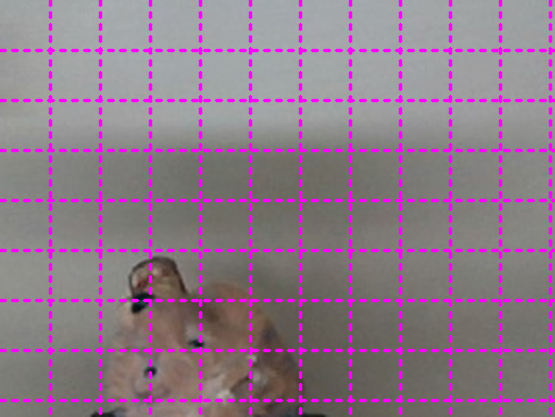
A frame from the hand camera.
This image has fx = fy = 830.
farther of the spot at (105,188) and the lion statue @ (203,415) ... spot at (105,188)
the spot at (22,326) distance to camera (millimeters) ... 276
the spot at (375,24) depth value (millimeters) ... 256
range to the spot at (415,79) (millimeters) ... 260
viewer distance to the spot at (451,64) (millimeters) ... 259
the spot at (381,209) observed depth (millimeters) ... 268
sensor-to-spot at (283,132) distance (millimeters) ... 263
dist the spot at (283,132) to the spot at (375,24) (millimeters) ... 45
